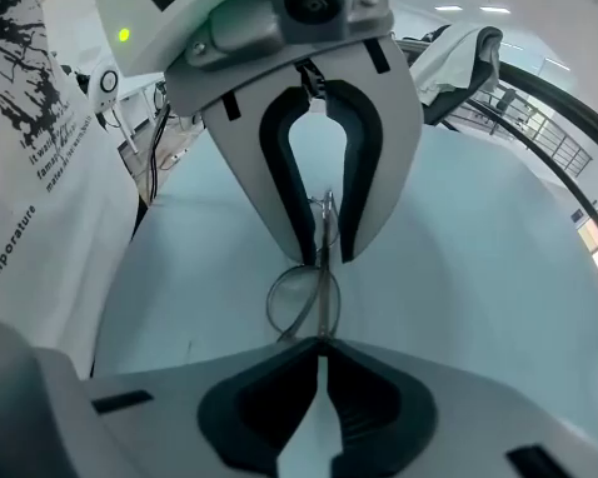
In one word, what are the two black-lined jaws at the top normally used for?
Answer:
Gripping
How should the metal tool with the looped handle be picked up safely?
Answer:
Gently, away from its tip
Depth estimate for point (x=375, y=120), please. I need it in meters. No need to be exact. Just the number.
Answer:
0.09
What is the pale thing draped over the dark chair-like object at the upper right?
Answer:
It is a light-coloured cloth or garment.
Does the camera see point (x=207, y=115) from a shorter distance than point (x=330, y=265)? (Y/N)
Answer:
Y
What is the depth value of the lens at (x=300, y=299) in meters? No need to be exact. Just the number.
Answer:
0.15
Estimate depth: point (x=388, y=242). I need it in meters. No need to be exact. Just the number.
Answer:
0.17
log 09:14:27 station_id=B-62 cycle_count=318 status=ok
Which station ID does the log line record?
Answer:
B-62
